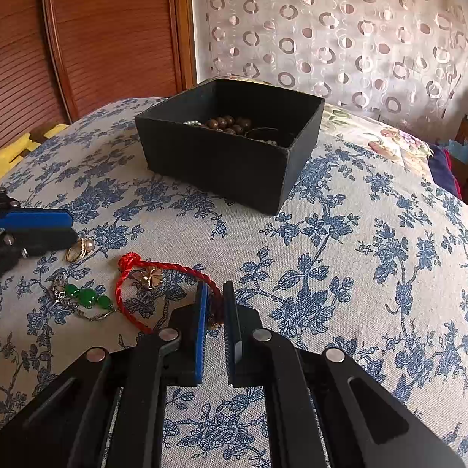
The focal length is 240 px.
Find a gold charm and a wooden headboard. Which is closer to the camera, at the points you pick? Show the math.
Gold charm: at (151, 278), depth ~ 13.7 cm
Wooden headboard: at (79, 61), depth ~ 61.0 cm
Depths: 13.7 < 61.0
Closer: gold charm
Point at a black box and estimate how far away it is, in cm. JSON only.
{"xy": [254, 173], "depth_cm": 14.5}
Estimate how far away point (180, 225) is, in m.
0.16
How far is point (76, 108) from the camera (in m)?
0.71
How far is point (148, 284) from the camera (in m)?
0.14
